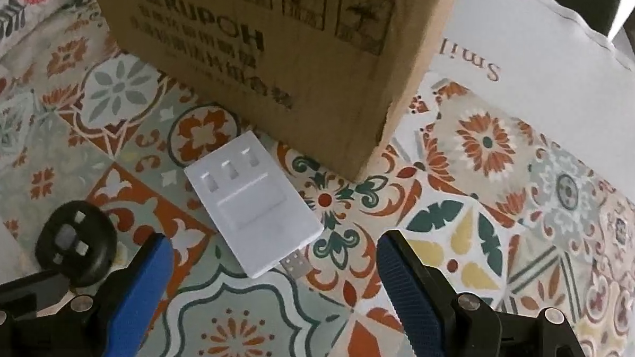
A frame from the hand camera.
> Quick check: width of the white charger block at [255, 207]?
4.7 centimeters.
